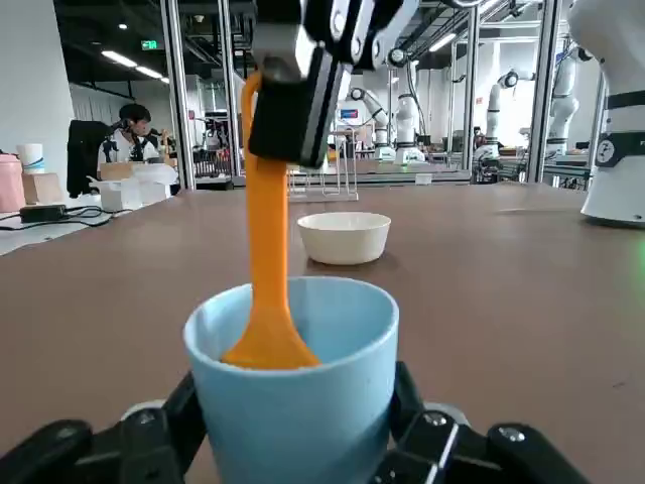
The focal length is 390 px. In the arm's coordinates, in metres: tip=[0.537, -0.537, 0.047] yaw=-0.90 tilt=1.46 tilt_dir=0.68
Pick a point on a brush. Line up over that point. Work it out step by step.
Brush: at (264, 253)
Spot straight below the gripper: (309, 479)
Gap right in the image ≈ -0.008 m
Gap up in the image ≈ -0.021 m (as if seen from straight overhead; perspective puts the point's pixel above the landing spot)
Image right, in the arm's axes = (cos(yaw), sin(yaw)) = (cos(-0.90), sin(-0.90)) = (0.622, -0.783)
Image up, in the arm's axes = (-sin(yaw), cos(yaw)) = (0.783, 0.622)
Move = gap right · image right + gap up · image up = -0.008 · (0.622, -0.783) + (-0.021) · (0.783, 0.622) = (-0.021, -0.007) m
New position = tip + move = (0.537, -0.537) + (-0.021, -0.007) = (0.516, -0.544) m
Distance to move = √((-0.021)² + (-0.007)²) = 0.022 m
Lined up before the move (within 0.02 m)? 0.022 ≥ 0.02, so no
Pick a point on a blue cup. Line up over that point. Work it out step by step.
Blue cup: at (293, 378)
Spot straight below the gripper: (309, 479)
Gap right in the image ≈ 0.002 m
Gap up in the image ≈ -0.052 m (as if seen from straight overhead; perspective puts the point's pixel above the landing spot)
Image right, in the arm's axes = (cos(yaw), sin(yaw)) = (cos(-0.90), sin(-0.90)) = (0.622, -0.783)
Image up, in the arm's axes = (-sin(yaw), cos(yaw)) = (0.783, 0.622)
Move = gap right · image right + gap up · image up = 0.002 · (0.622, -0.783) + (-0.052) · (0.783, 0.622) = (-0.039, -0.034) m
New position = tip + move = (0.537, -0.537) + (-0.039, -0.034) = (0.498, -0.571) m
Distance to move = √((-0.039)² + (-0.034)²) = 0.052 m
Lined up before the move (within 0.02 m)? 0.052 ≥ 0.02, so no
